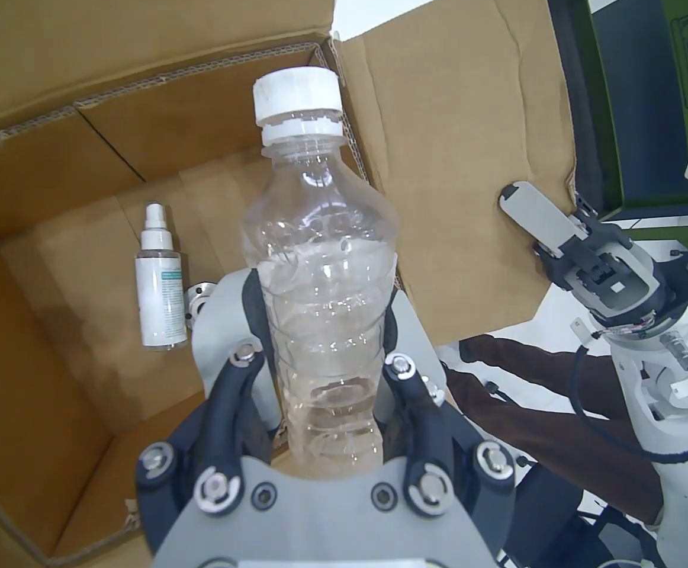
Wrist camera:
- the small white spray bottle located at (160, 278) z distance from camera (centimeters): 24
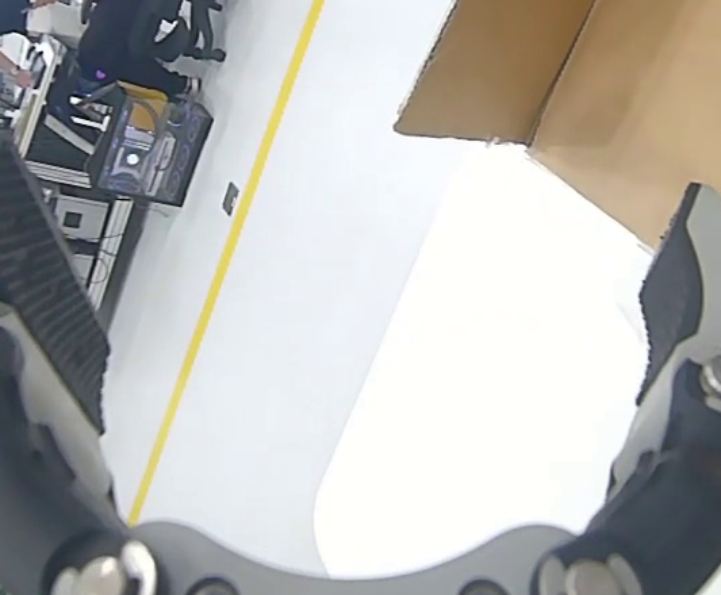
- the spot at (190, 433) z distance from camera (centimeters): 259
